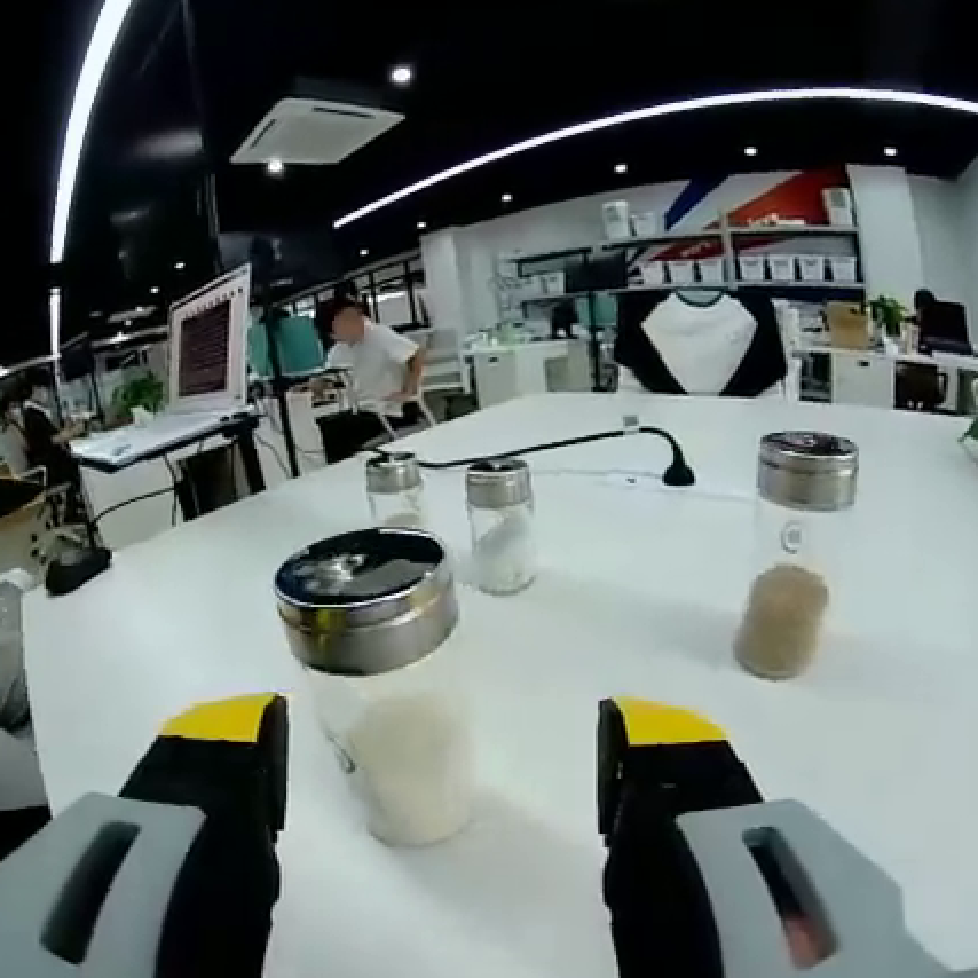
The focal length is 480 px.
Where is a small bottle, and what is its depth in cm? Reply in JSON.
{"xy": [500, 486], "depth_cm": 31.6}
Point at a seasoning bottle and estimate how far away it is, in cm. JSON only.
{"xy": [367, 598], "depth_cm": 11.9}
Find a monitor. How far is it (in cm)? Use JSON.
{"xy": [209, 319], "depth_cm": 77.1}
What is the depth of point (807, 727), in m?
0.159
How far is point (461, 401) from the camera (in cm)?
387.0
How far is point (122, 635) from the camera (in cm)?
32.8
